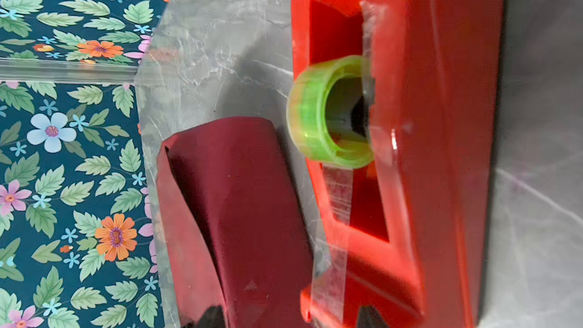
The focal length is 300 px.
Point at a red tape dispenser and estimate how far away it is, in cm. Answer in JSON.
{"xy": [398, 2], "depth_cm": 8.8}
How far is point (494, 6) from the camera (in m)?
0.112
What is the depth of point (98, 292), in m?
0.706
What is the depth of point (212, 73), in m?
0.359
